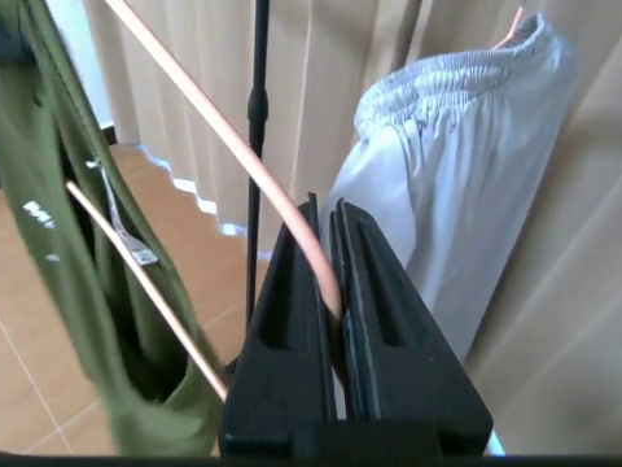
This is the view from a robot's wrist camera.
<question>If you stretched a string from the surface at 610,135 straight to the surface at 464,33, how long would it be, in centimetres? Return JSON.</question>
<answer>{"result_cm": 24.0}</answer>
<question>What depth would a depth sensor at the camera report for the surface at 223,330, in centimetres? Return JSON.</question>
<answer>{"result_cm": 135.2}</answer>
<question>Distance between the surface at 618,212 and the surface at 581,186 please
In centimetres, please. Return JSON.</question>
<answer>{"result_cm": 5.7}</answer>
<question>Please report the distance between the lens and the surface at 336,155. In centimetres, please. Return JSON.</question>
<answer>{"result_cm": 92.4}</answer>
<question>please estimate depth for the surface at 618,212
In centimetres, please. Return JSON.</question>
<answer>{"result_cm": 56.2}</answer>
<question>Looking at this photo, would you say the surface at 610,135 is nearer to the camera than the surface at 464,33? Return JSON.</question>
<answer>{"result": true}</answer>
